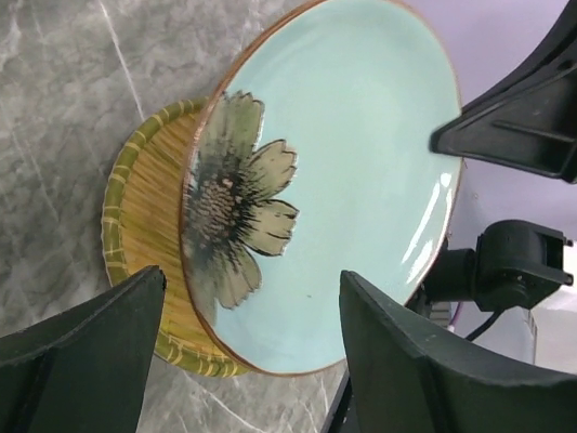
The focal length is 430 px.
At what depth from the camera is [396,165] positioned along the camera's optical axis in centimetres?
25.8

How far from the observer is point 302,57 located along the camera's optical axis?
0.186m

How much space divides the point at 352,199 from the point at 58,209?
6.33 inches

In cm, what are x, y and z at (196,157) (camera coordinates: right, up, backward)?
(-3.5, 2.2, -15.8)

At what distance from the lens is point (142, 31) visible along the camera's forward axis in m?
0.281

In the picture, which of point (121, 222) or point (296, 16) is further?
point (121, 222)

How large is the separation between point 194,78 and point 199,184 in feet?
0.571

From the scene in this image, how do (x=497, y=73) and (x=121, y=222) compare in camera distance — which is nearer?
(x=121, y=222)

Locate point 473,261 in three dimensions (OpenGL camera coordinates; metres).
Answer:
(0.205, -0.050, -0.479)

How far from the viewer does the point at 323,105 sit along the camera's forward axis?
0.209m

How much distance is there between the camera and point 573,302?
0.427 meters

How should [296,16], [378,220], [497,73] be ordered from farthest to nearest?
[497,73]
[378,220]
[296,16]

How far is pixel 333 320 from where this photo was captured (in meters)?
0.238

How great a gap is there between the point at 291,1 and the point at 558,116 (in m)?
0.272

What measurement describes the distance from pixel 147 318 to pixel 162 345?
10.7 centimetres

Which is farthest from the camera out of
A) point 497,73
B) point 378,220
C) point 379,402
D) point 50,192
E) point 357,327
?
point 497,73

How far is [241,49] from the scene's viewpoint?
35.4 centimetres

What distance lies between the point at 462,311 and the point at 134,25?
21.23 inches

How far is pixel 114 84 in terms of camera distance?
0.848 ft

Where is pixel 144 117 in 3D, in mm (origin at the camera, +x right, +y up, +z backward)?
(-94, 64, -272)

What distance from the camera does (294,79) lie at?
0.621 ft

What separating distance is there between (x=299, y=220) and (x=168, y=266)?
0.085 m

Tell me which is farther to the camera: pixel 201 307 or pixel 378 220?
pixel 378 220
